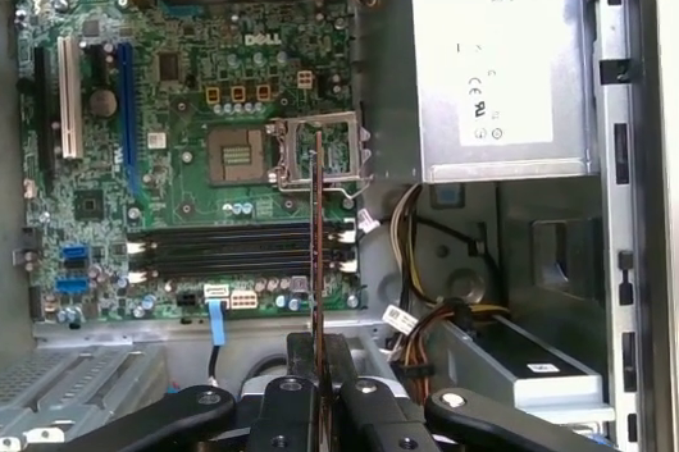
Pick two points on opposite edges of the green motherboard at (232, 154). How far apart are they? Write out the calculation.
True size ≈ 24.6 cm
Edge pixels: (24, 159), (362, 151)
Size in pixels = √((362 - 24)² + (159 - 151)²) = 338 px
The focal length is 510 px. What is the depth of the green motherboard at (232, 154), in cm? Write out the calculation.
Distance from the camera = focal length · true size / size in pixels = 510 · 24.6 / 338 = 37.1 cm
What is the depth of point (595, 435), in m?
0.225
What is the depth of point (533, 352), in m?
0.264
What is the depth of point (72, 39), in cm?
35.9
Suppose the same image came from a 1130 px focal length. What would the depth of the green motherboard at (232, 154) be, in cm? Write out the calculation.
Distance from the camera = focal length · true size / size in pixels = 1130 · 24.6 / 338 = 82.2 cm
